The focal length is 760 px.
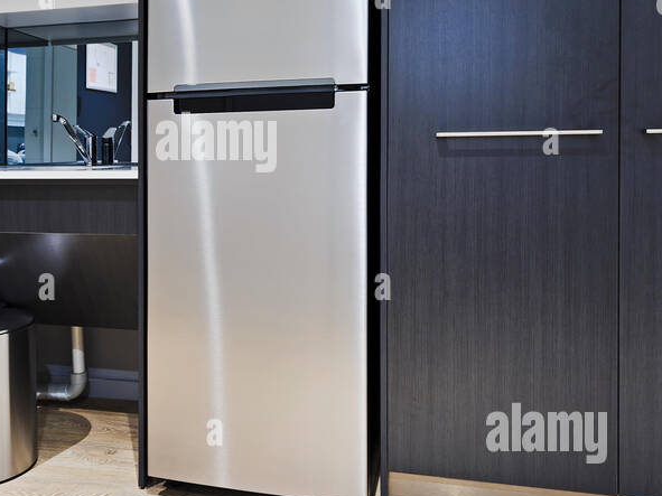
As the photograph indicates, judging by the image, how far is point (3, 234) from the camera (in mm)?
2302

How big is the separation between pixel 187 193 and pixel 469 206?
2.37 feet

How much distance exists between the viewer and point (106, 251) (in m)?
2.38

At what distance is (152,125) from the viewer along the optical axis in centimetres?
201

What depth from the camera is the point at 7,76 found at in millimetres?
2713

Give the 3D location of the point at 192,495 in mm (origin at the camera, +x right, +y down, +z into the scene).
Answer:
(-394, 686, 2138)

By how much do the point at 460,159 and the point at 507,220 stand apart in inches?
7.3

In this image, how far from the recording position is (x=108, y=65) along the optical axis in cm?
271

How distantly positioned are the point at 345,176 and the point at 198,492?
990 millimetres

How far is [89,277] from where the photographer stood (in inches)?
97.5

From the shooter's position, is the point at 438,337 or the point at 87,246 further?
the point at 87,246

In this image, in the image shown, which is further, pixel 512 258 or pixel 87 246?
pixel 87 246

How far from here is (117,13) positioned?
8.50 feet

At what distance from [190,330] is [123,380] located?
41.1 inches

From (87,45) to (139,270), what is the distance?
3.60ft

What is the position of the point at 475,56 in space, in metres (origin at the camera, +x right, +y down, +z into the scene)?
(0.34, -0.47, 1.90)

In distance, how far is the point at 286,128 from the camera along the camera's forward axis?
75.6 inches

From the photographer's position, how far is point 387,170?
1973 millimetres

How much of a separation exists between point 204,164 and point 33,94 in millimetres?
1159

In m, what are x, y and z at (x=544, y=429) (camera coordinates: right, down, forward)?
(0.50, 0.43, 1.98)

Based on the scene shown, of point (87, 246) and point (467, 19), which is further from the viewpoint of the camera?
point (87, 246)
